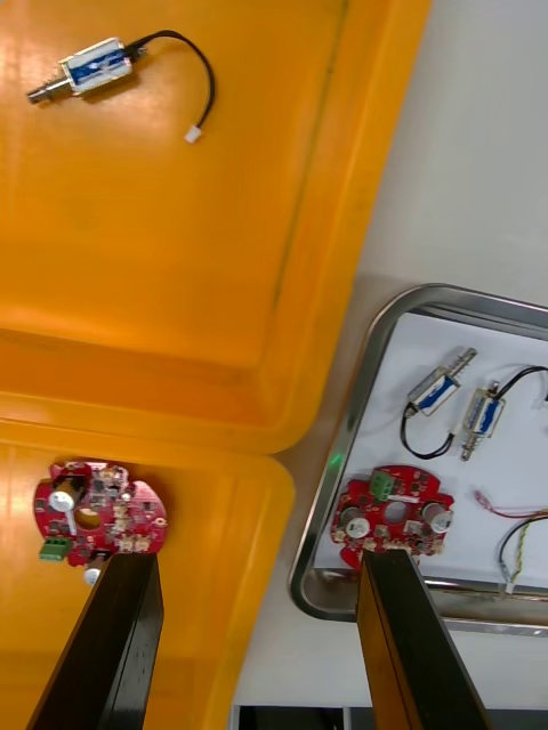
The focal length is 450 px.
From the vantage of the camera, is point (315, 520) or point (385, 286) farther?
point (315, 520)

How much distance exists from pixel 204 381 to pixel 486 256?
190 mm

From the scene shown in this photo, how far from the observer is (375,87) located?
0.585ft

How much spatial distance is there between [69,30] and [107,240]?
100 mm

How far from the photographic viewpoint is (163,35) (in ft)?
0.693

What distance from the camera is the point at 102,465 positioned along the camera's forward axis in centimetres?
28.6

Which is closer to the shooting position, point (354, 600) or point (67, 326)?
point (67, 326)

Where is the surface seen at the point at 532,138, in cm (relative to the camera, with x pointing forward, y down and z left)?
(25.7, -12.5, -15.6)

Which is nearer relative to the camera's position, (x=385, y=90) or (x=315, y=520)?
(x=385, y=90)

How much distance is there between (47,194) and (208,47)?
0.113 metres

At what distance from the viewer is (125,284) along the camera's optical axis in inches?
10.19

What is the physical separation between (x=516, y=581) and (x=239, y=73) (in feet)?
1.428

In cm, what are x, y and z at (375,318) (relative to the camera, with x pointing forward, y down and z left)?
(25.4, -2.0, -6.3)

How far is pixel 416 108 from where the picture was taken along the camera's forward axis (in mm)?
245

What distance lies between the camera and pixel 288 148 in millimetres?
243

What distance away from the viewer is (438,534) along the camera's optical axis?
0.337 metres

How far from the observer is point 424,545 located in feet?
1.099
